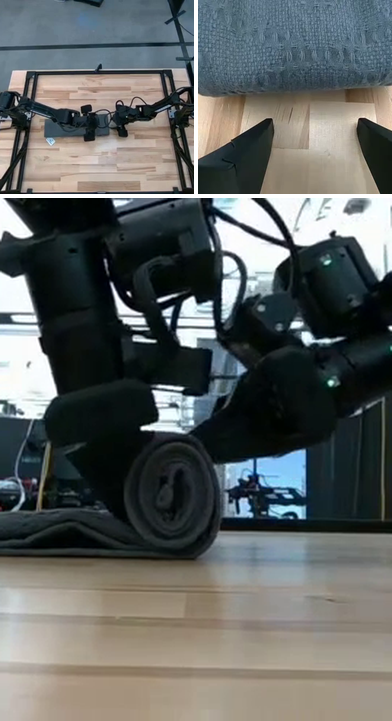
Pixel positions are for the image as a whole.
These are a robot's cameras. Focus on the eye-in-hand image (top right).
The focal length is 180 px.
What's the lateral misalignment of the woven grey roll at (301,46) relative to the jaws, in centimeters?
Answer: left: 1.1 cm
